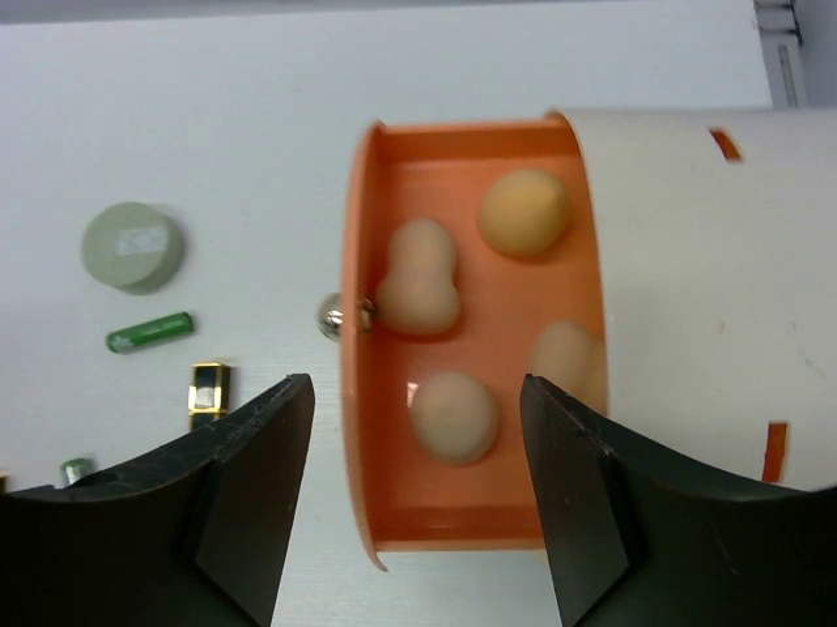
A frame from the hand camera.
Q: I'm aiming for the silver knob: left or right from here?
A: left
Q: How far away does the green tube at (123, 340) sit from the point where this was shot (metres)? A rough figure will do.
A: 0.42
Q: How far is the silver knob beyond where the jaws currently end, along the gripper axis (metres)? A rough figure will do.
A: 0.06
Q: left or right for the green tube at (123, 340)
A: left
